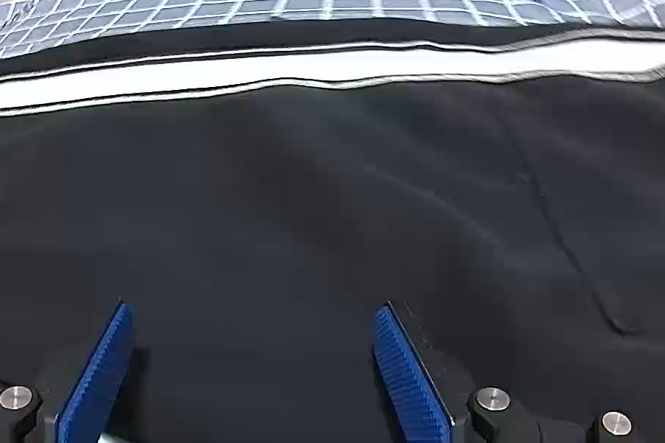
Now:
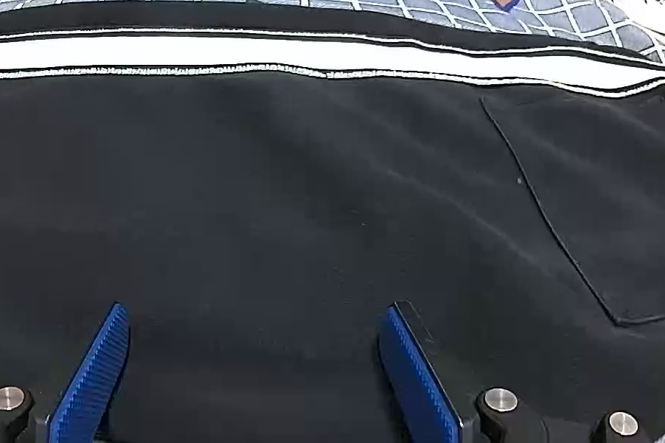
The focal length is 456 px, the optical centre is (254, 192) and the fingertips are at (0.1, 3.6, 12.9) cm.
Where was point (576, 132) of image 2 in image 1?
[595, 122]
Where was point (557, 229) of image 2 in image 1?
[562, 230]
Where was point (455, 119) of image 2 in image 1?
[464, 120]
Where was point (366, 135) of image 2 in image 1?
[370, 143]
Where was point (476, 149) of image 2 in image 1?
[483, 149]
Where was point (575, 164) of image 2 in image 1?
[591, 157]
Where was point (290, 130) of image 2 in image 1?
[295, 144]
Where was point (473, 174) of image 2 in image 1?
[476, 176]
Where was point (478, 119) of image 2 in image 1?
[488, 118]
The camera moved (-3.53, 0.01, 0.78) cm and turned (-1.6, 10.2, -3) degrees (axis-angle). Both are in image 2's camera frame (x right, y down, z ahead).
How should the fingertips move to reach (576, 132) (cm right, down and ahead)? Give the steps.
In image 1: (595, 122)
Lens distortion: large, but it mostly cancels out here
Without the rotation = (595, 122) rotated by (1.6, -10.2, 3) degrees = (486, 131)
Shift in x = 486 - 576 = -90 px
Pixels from centre = 486 - 254 = 232 px
Depth = (focal length * move right - pixels from centre * move ahead) / shift = (456 * (-3.53) - 232 * 0.78) / (-90) = (-1609.68 - 180.96) / (-90) = -1790.64 / (-90) = 19.9 cm
Right of the camera ≈ 17.3 cm
Down from the camera ≈ -3.2 cm
From the fingertips = (right, down, depth) - fingertips = (17.3, -3.2, 19.9) - (0.1, 3.6, 12.9) = (17.2, -6.8, 7.0) cm
Between the fingers? no
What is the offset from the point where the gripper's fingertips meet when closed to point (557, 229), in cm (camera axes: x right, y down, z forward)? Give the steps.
In image 1: (562, 230)
Lens distortion: large, but it mostly cancels out here
Without the rotation = (562, 230) rotated by (1.6, -10.2, 3) degrees = (453, 227)
Shift in x = 453 - 557 = -104 px
Pixels from centre = 453 - 254 = 199 px
Depth = (focal length * move right - pixels from centre * move ahead) / shift = (456 * (-3.53) - 199 * 0.78) / (-104) = (-1609.68 - 155.22) / (-104) = -1764.9 / (-104) = 17.0 cm
Right of the camera ≈ 13.5 cm
Down from the camera ≈ 1.7 cm
From the fingertips = (right, down, depth) - fingertips = (13.5, 1.7, 17.0) - (0.1, 3.6, 12.9) = (13.4, -1.9, 4.1) cm
Between the fingers? no
